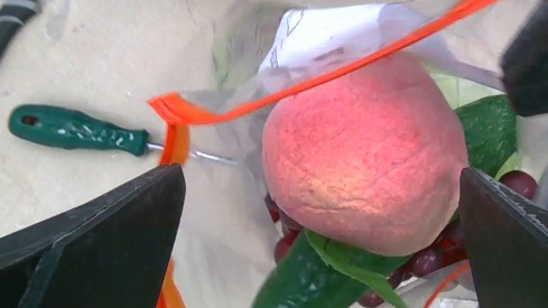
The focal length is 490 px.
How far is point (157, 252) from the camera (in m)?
0.126
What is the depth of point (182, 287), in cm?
32.4
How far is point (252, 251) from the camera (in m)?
0.336
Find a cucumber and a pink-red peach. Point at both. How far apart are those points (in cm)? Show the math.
Cucumber: at (308, 292), depth ≈ 18.6 cm
Pink-red peach: at (362, 138), depth ≈ 15.5 cm
Difference across the image ≈ 6.5 cm
Depth difference = 18.6 - 15.5 = 3.1 cm
Distance = √(difference across the image² + depth difference²) = √(6.5² + 3.1²) = 7.2 cm
